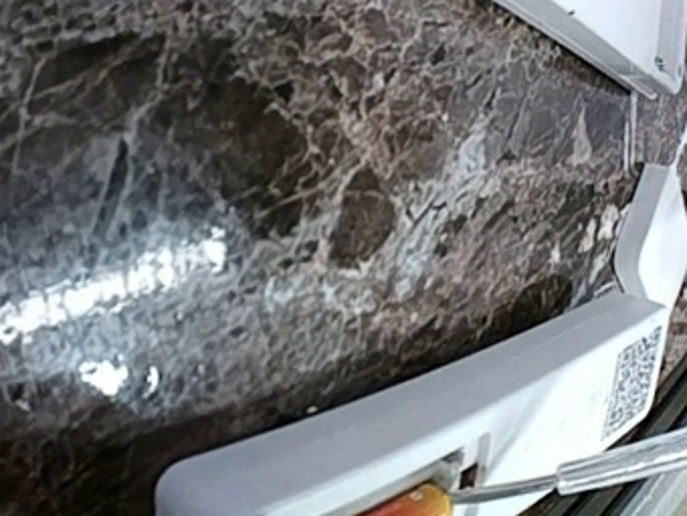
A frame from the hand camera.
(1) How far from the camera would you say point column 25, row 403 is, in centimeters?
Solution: 8.4 cm
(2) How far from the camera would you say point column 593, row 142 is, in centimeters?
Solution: 18.2 cm
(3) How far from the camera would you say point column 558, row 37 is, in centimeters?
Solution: 14.9 cm
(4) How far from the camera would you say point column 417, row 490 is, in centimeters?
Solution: 12.3 cm
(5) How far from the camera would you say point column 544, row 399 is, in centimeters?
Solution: 14.0 cm
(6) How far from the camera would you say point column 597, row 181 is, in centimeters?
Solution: 18.9 cm
